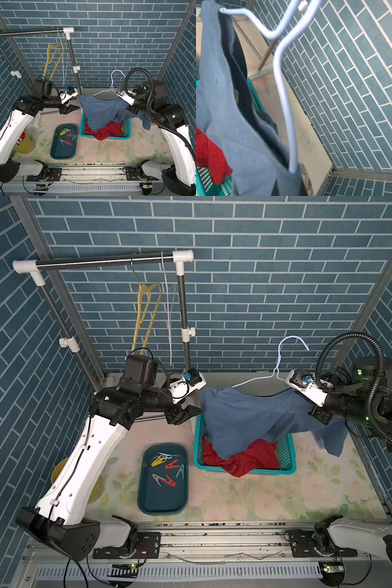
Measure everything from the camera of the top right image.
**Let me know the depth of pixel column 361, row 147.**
23 inches.

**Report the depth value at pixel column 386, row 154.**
21 inches.

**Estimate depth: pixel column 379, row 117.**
20 inches.

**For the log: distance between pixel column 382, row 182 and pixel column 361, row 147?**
6 inches.

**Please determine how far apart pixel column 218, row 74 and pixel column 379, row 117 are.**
24 inches.

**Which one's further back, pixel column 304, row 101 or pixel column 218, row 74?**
Pixel column 304, row 101.

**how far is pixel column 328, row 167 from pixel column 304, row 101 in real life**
17 inches.

